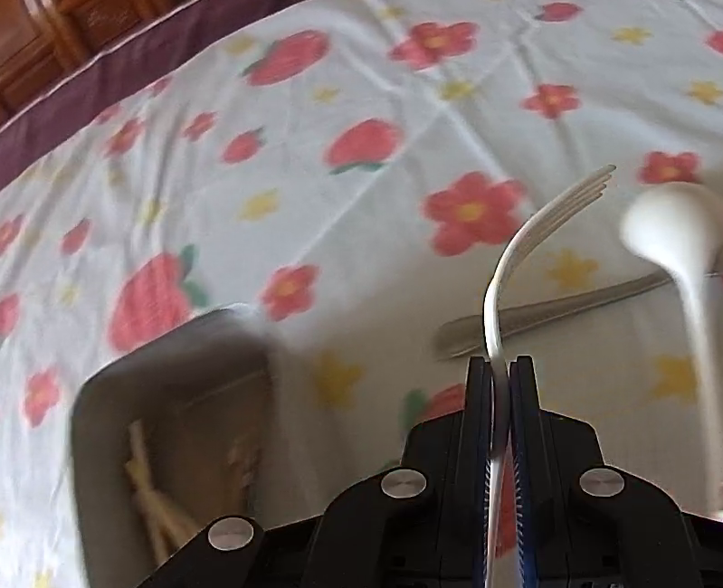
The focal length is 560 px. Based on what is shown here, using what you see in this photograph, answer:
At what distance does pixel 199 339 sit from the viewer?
25.5cm

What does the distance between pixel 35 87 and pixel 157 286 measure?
1045 mm

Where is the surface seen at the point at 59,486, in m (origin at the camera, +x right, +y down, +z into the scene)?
(-0.196, 0.121, 0.299)

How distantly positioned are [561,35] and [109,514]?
0.410m

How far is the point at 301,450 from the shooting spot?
0.254m

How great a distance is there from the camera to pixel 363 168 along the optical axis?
1.123 feet

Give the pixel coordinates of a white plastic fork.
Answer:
(528, 245)

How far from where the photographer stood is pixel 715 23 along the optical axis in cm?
30.7

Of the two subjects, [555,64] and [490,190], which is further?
[555,64]

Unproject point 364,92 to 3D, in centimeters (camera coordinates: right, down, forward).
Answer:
(-0.2, -14.5, 38.7)

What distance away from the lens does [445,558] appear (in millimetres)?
73

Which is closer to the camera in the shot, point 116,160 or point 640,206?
point 640,206

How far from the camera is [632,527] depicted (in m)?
0.066

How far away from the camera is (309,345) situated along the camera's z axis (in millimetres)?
285

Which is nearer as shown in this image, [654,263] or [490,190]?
[654,263]

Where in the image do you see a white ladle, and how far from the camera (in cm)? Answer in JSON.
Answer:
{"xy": [691, 272], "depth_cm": 20.7}

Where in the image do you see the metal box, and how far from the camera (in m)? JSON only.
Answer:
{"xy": [175, 435], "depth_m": 0.283}

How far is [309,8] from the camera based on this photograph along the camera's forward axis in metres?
0.502

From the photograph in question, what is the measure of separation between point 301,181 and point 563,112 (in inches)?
6.75

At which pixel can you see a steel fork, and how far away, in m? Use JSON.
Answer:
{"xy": [574, 304], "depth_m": 0.240}

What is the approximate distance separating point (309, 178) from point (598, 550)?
12.39 inches
